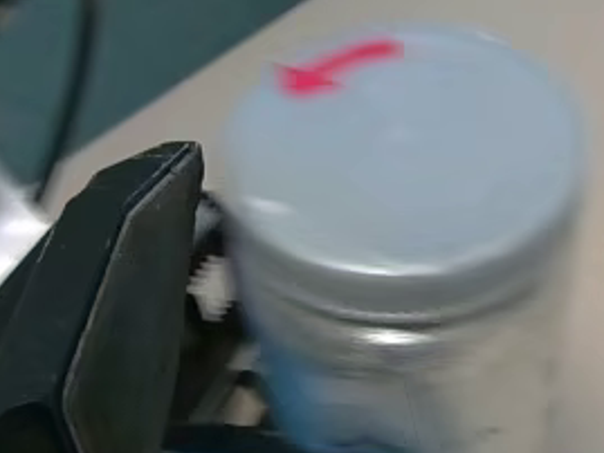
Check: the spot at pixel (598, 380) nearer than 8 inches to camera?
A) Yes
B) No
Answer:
B) No
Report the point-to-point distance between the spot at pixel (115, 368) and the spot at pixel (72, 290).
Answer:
0.4 inches
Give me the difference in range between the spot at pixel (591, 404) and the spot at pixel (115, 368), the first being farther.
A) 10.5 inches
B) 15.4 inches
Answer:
A) 10.5 inches
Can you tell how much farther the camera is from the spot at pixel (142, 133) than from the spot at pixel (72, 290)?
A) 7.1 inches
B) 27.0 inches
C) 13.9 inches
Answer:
B) 27.0 inches
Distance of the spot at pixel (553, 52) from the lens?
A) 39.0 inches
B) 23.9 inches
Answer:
B) 23.9 inches
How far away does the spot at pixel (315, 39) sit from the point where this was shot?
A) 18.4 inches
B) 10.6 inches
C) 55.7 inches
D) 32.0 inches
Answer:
D) 32.0 inches
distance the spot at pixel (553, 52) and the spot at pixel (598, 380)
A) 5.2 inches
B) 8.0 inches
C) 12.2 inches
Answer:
C) 12.2 inches
